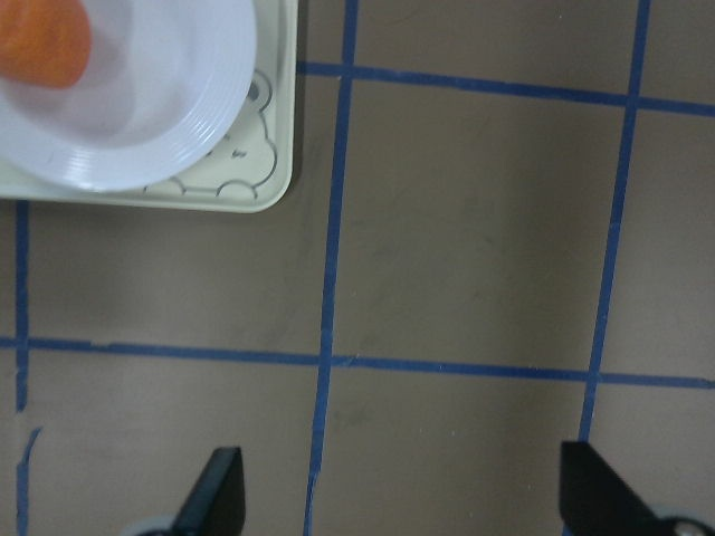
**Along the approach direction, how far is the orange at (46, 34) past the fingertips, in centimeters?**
Something like 19.1 cm.

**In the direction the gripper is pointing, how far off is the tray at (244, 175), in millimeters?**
It's 263 mm.

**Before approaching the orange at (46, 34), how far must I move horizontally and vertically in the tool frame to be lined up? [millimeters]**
Move 213 mm to the left and 188 mm up.

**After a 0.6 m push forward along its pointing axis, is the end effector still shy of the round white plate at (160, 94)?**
no

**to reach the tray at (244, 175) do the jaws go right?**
no

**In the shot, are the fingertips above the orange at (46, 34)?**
No.

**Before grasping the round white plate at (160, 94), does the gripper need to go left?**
yes

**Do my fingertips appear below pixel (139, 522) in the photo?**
No.

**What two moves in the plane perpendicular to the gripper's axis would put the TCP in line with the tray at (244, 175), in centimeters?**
Aligning the claw with the tray at (244, 175) in the gripper's frame takes 10.4 cm to the left and 10.2 cm up.

